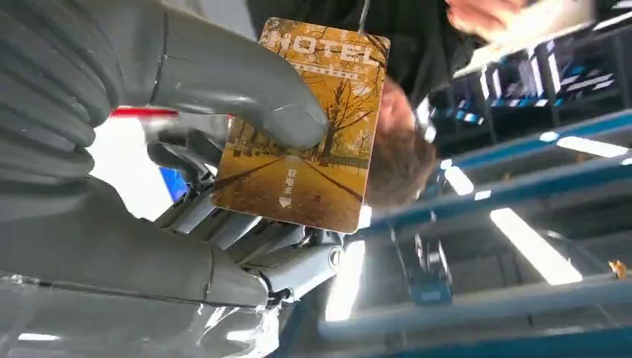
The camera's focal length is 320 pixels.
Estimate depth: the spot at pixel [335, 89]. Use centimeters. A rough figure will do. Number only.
12
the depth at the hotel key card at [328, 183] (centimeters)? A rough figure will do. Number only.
12
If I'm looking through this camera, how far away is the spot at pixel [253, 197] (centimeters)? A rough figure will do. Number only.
12
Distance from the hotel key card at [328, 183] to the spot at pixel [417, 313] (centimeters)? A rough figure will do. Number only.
240
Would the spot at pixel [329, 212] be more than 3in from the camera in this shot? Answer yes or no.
Yes.
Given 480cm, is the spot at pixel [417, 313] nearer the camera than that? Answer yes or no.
Yes.
